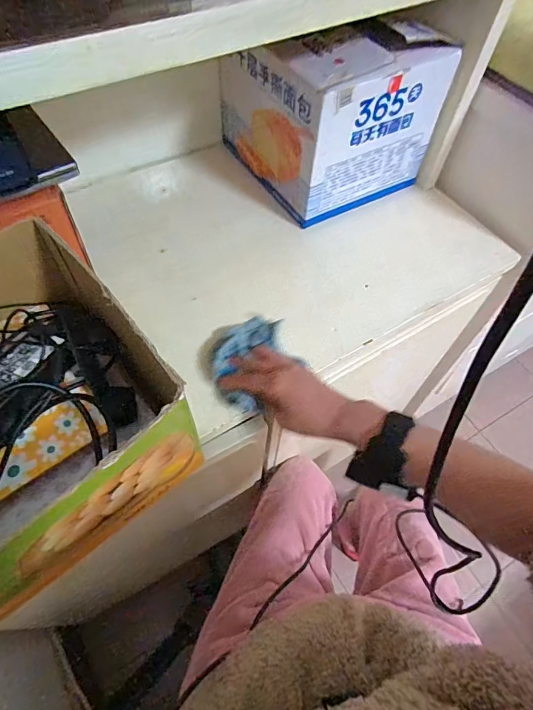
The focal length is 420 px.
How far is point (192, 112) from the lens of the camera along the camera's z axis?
699 mm

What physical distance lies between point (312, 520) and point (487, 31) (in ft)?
2.22

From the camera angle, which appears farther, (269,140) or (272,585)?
(269,140)

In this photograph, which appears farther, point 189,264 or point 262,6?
point 189,264

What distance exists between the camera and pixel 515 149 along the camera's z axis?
1.893 feet

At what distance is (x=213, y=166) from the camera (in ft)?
2.33

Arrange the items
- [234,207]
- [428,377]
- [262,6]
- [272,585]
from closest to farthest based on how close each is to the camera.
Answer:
[262,6] → [272,585] → [234,207] → [428,377]

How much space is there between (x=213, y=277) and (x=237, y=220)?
0.12m

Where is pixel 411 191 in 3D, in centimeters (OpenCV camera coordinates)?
(24.0, -27.0, 69.8)

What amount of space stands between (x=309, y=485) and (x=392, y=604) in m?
0.20

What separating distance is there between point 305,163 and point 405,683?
0.55 metres

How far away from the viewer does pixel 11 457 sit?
0.35m

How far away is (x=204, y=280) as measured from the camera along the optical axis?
0.58m

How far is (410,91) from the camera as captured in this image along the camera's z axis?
54.3 cm

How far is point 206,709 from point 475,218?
70.6cm

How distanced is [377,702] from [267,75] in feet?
2.09

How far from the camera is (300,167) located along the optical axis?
0.58 meters

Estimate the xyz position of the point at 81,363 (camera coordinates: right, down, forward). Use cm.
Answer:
(-17.0, 0.8, 39.1)

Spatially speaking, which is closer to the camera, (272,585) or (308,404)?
(308,404)

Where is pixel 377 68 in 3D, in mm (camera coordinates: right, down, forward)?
(129, -335, 495)

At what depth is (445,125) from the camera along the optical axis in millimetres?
614

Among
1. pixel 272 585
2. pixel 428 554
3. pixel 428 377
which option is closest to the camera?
pixel 272 585

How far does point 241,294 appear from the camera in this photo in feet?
1.89
